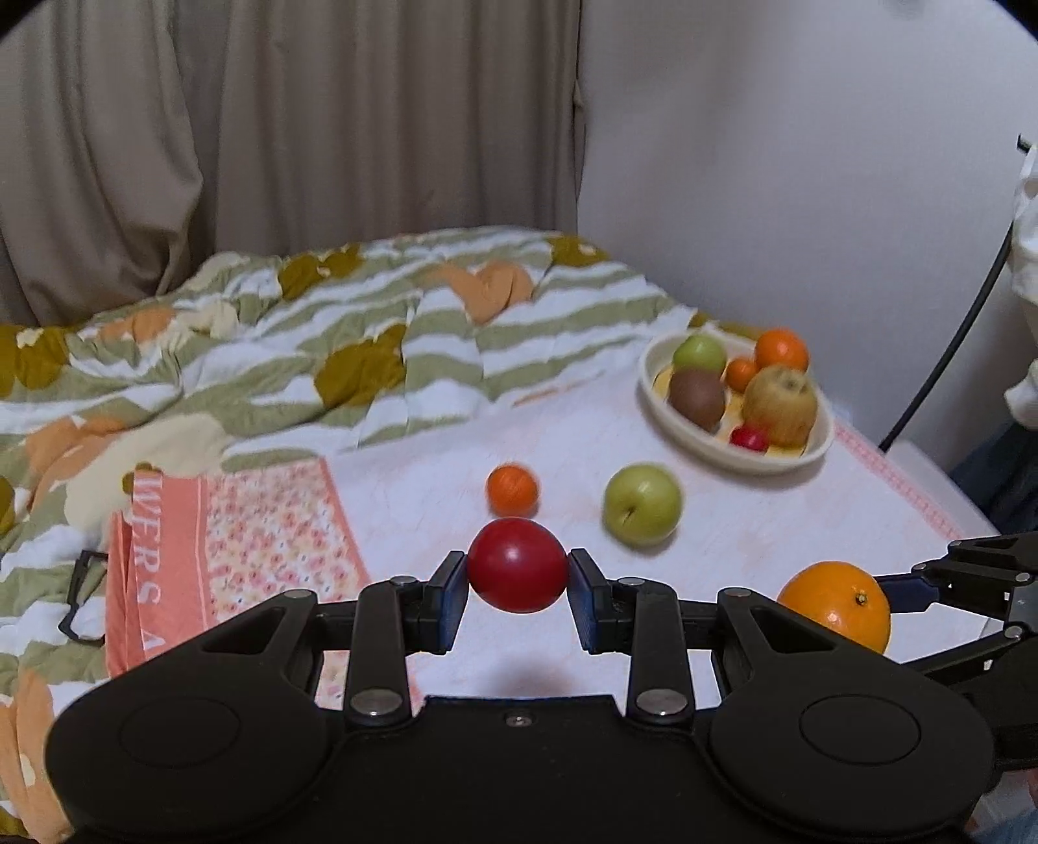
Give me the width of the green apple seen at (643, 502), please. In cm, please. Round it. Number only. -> 5
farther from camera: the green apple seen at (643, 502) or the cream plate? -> cream plate
